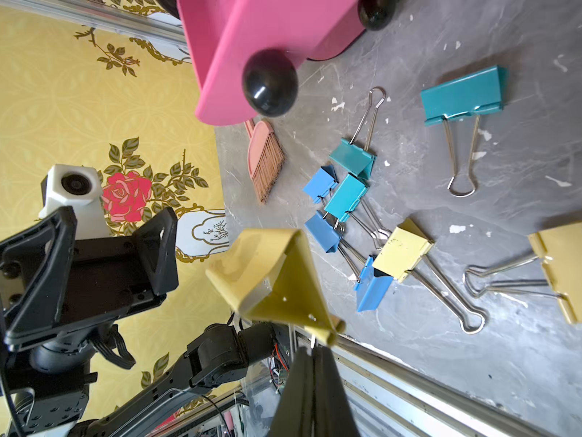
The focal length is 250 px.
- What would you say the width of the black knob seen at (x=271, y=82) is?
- I'd put it at 0.03 m.
